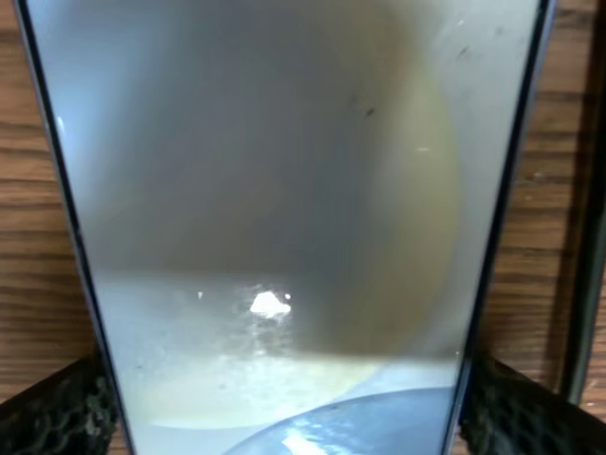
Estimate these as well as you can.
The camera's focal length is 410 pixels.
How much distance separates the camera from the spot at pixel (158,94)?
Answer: 6.3 centimetres
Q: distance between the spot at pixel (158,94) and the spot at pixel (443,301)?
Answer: 6.3 centimetres
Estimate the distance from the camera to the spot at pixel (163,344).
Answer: 8.1 centimetres
